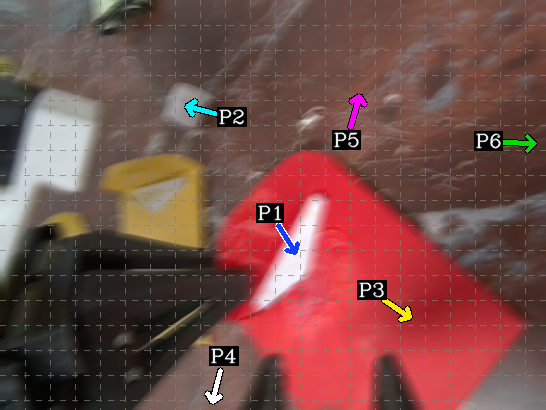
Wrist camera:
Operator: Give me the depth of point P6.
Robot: 0.127 m
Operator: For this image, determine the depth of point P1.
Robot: 0.199 m
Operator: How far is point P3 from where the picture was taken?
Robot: 0.161 m
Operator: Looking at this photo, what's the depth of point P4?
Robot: 0.252 m
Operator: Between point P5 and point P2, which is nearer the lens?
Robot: point P5
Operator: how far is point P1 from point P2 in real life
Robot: 0.124 m
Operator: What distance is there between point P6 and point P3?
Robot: 0.087 m
